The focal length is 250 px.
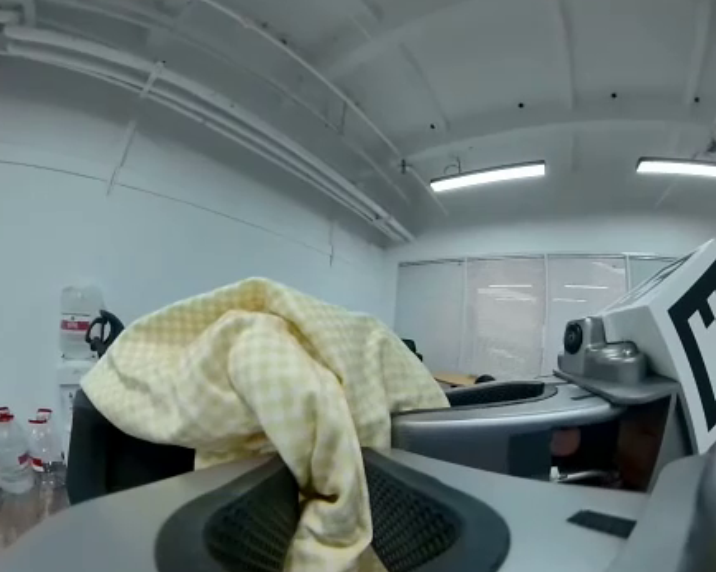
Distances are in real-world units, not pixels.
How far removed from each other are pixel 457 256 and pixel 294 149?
2582 mm

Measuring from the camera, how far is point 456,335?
131.83 inches

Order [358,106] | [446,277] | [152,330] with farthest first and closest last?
[446,277], [358,106], [152,330]

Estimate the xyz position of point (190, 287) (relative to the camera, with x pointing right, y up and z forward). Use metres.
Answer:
(-1.322, 0.024, 1.718)

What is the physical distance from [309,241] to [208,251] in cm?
123.6

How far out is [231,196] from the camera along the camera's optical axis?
2.102 m

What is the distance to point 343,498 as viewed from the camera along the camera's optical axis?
0.062 meters

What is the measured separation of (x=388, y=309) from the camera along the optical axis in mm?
3959

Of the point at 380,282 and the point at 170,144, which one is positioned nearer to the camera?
the point at 170,144

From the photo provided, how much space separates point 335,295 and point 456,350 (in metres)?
1.814

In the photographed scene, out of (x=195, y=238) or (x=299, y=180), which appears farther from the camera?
(x=299, y=180)

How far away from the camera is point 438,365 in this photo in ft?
11.111

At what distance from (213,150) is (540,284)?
388.7 cm

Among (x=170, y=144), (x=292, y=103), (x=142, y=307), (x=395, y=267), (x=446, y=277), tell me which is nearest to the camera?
(x=142, y=307)

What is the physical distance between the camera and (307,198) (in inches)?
115.73

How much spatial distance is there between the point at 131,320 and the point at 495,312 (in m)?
3.858

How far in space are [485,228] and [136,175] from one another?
13.013ft

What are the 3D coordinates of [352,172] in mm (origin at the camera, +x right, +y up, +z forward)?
(-52, 1529, 3273)

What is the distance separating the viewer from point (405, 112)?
8.960 ft

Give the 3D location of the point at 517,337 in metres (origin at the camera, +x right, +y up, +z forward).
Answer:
(2.037, -0.584, 2.907)

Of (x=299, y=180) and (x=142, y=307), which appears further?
(x=299, y=180)

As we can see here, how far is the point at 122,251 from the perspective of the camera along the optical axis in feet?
4.302

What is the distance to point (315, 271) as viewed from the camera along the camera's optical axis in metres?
2.942
